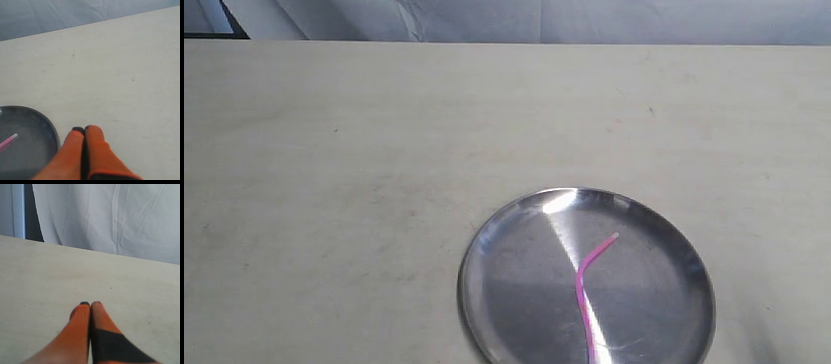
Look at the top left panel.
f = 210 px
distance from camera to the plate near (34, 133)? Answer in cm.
The camera is 34.4 cm from the plate near (34, 133).
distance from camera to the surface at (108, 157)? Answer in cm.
The camera is 8.5 cm from the surface at (108, 157).
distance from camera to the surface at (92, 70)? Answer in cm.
The camera is 44.6 cm from the surface at (92, 70).
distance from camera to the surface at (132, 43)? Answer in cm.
The camera is 49.7 cm from the surface at (132, 43).
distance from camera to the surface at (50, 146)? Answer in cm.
The camera is 31.6 cm from the surface at (50, 146).
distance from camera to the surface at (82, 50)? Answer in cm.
The camera is 51.8 cm from the surface at (82, 50).
